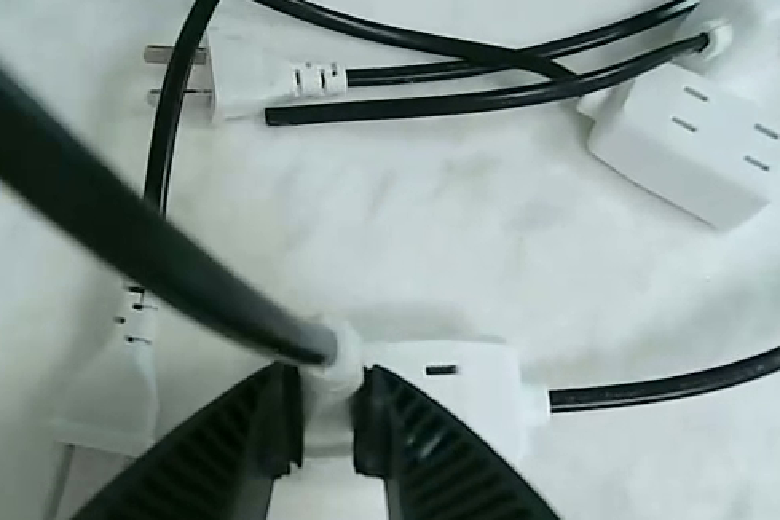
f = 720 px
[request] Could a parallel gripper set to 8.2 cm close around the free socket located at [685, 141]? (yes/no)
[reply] Yes
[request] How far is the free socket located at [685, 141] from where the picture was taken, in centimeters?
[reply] 19.4 cm
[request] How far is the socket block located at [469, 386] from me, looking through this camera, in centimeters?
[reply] 16.1 cm
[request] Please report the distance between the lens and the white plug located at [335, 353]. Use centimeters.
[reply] 12.4 cm
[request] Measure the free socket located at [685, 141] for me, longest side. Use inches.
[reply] 1.9 in
